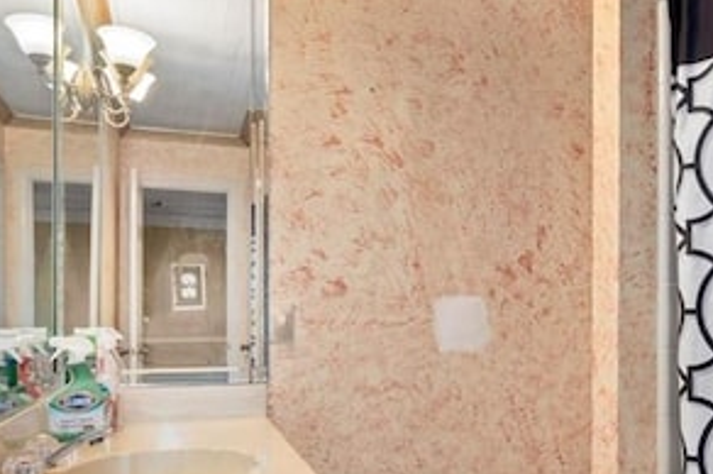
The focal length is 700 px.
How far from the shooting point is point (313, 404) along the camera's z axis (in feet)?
7.69

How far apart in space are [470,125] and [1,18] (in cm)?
139

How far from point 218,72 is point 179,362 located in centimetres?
93

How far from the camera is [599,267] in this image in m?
1.62

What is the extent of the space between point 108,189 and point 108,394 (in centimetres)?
73

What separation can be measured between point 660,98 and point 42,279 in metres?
1.57

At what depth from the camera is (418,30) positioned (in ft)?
8.30

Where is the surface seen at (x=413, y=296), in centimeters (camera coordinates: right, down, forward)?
(21, 21, 244)

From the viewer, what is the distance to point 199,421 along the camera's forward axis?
7.41 feet

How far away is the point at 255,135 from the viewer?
2.42 meters

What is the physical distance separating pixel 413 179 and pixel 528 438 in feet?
3.36

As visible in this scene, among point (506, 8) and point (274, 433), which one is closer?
point (274, 433)

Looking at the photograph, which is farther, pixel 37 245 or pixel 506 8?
pixel 506 8

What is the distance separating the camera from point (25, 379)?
1706 mm

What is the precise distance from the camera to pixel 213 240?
2.41 meters

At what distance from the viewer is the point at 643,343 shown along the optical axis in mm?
1521

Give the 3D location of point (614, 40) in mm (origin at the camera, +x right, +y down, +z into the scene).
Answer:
(606, -462, 1614)

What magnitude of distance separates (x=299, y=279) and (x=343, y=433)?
53cm

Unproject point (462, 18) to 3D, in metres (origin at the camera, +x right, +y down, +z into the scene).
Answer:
(0.39, -0.77, 2.57)

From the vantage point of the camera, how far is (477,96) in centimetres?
255
